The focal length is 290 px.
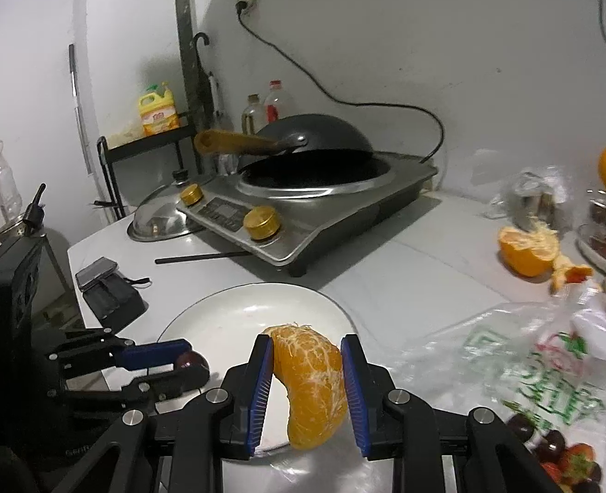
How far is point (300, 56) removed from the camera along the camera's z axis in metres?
0.683

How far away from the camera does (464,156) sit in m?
0.531

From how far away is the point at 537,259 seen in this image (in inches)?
10.60

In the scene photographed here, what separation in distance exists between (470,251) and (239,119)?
0.891 m

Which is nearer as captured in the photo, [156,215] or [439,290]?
[439,290]

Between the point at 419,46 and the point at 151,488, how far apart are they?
72.6 centimetres

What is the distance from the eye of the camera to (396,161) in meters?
0.509

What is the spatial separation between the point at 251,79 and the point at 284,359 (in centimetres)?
95.8

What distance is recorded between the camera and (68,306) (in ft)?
3.833

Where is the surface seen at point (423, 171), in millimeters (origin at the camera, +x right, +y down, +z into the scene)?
(214, -138, 469)

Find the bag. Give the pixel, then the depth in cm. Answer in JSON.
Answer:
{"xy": [542, 363], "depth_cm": 17.4}

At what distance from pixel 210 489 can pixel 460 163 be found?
66.7 centimetres

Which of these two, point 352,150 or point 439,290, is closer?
point 439,290

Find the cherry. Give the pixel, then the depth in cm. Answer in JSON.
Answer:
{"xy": [188, 359], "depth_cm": 17.5}

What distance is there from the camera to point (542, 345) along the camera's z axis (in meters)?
0.164

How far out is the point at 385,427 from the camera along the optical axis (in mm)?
63

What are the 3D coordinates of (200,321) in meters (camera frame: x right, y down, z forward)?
(-0.105, 0.075, 0.273)

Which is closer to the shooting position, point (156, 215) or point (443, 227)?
point (443, 227)

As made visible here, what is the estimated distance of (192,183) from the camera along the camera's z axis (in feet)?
2.018
